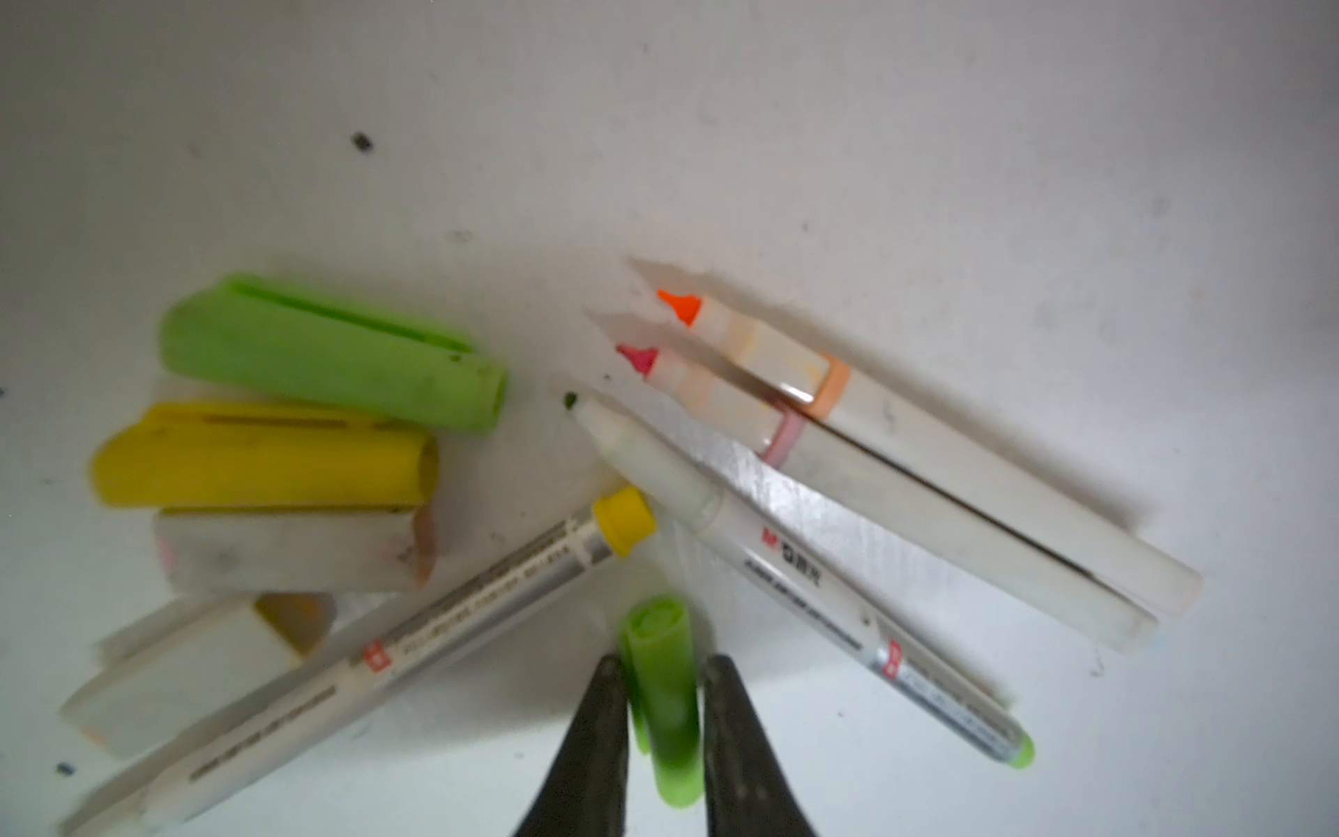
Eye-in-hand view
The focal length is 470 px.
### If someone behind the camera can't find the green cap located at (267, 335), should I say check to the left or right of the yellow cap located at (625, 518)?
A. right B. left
B

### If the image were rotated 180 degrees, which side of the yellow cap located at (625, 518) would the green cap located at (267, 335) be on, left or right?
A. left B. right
B

